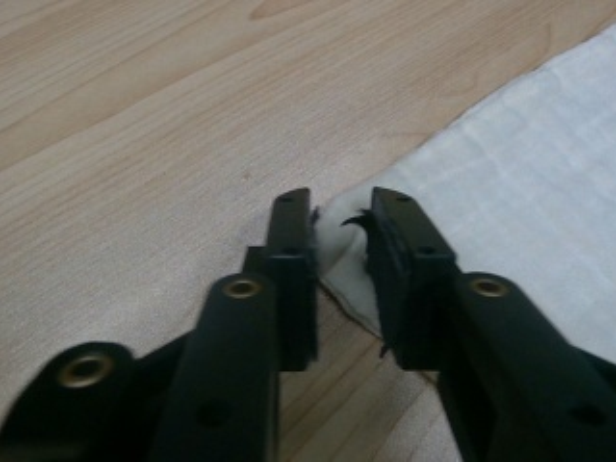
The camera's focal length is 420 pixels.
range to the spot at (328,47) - 137mm
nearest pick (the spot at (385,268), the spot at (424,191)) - the spot at (385,268)
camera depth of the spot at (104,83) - 130mm
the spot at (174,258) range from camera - 110mm
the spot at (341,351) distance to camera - 103mm
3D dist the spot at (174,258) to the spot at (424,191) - 72mm
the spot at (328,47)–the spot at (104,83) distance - 72mm
